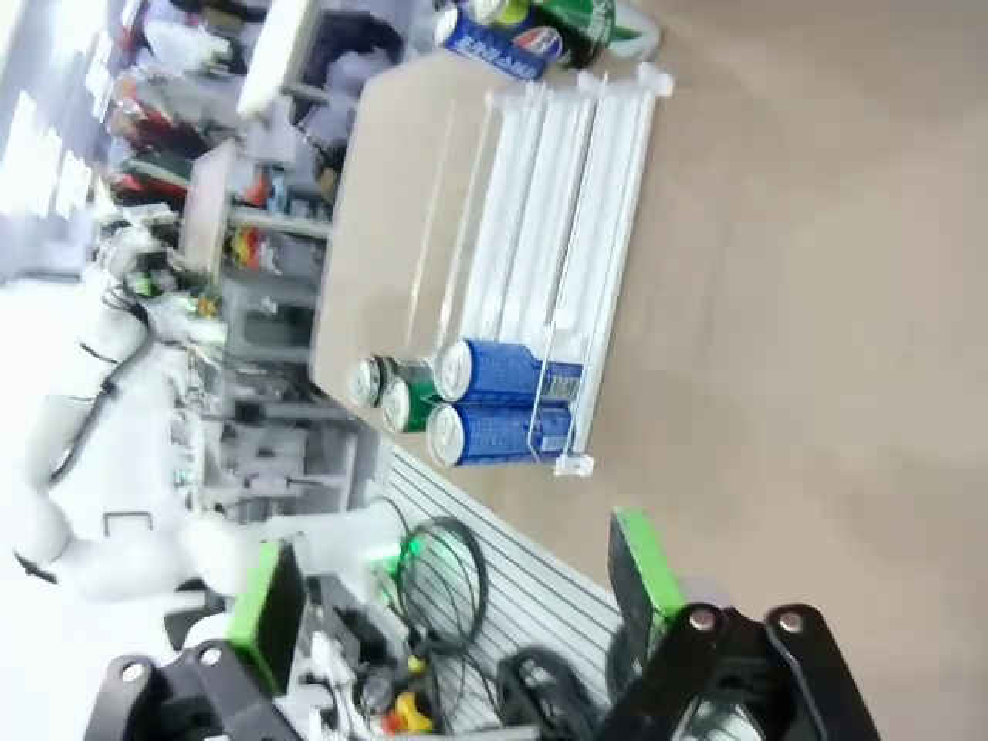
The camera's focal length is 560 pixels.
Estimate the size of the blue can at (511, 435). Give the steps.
Real span ≈ 12.8 cm
Endpoints: (426, 435), (567, 435)
Span in pixels = 567 − 426 = 141 px
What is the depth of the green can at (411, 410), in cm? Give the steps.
Real span ≈ 4.5 cm
Endpoints: (411, 382), (411, 431)
Span in pixels = 431 − 382 = 49 px
Distance = focal length × real span / span in pixels = 560 × 4.5 / 49 = 51.4 cm
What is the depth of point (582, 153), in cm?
52.4
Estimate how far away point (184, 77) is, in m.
3.647
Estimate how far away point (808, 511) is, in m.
0.351
